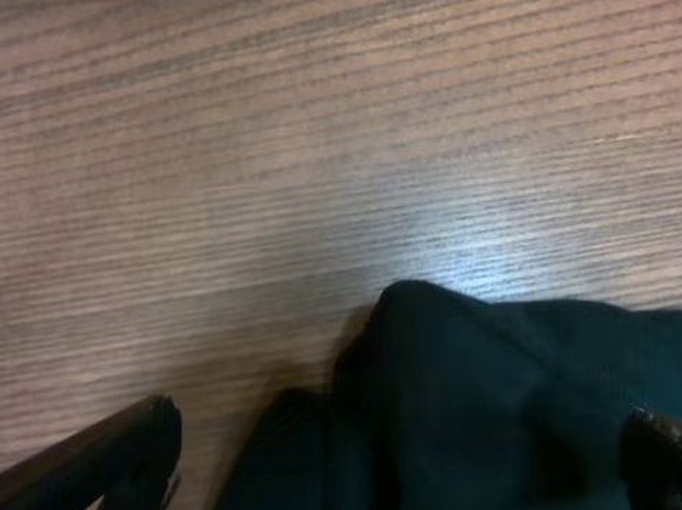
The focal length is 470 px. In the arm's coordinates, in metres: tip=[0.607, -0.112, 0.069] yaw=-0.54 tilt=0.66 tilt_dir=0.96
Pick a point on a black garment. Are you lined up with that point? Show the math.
Black garment: pixel (466, 420)
Spot straight below the gripper: (389, 394)
Offset right in the image ≈ 0.027 m
Offset up in the image ≈ -0.010 m
Image right, in the arm's axes = (cos(yaw), sin(yaw)) = (cos(-0.54), sin(-0.54)) = (0.858, -0.514)
Image up, in the arm's axes = (-sin(yaw), cos(yaw)) = (0.514, 0.858)
Move = offset right · image right + offset up · image up = 0.027 · (0.858, -0.514) + (-0.010) · (0.514, 0.858) = (0.018, -0.022) m
Goal = tip + move = (0.607, -0.112) + (0.018, -0.022) = (0.625, -0.134) m
Length of the move = √(0.018² + (-0.022)²) = 0.028 m
Lined up (within 0.02 m)? 0.028 ≥ 0.02, so no
